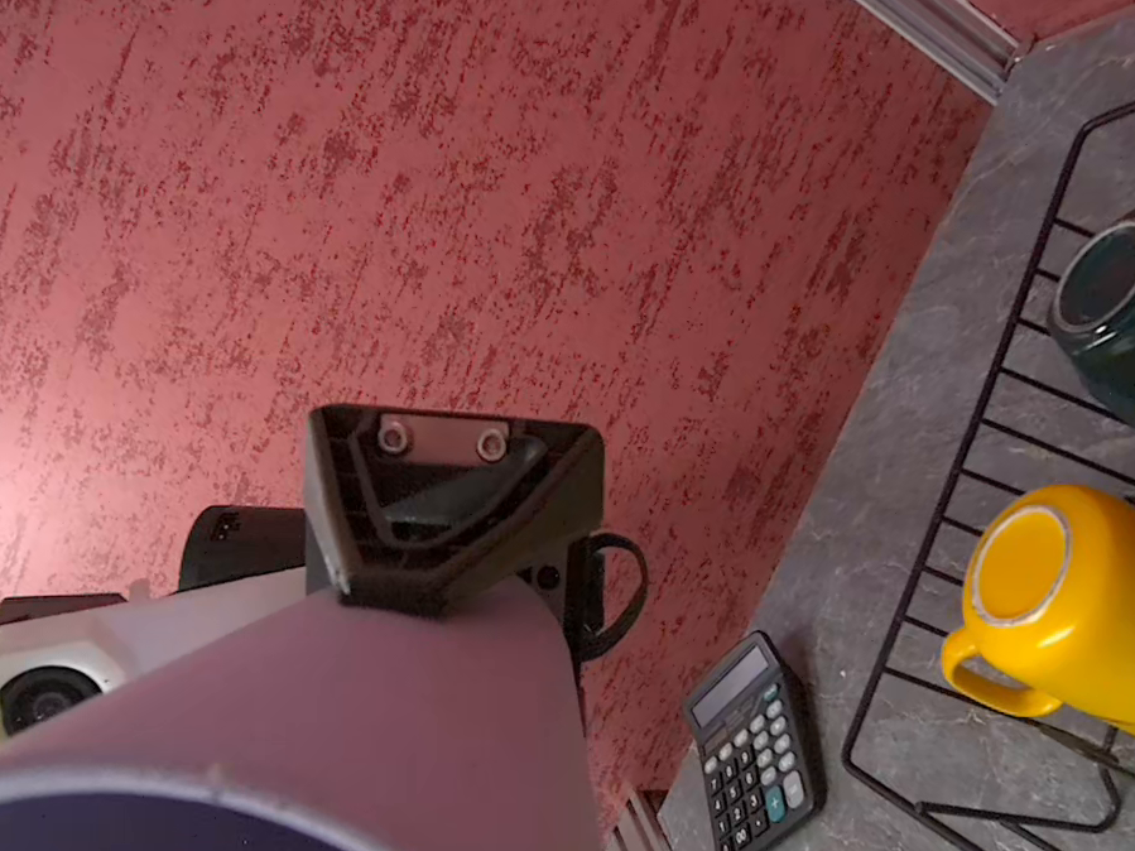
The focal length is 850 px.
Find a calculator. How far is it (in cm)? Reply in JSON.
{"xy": [749, 721], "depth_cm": 67.8}
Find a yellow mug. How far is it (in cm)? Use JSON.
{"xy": [1077, 563], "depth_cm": 32.6}
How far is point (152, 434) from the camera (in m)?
0.69
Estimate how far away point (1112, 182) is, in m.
0.56
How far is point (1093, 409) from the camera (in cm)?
47.8
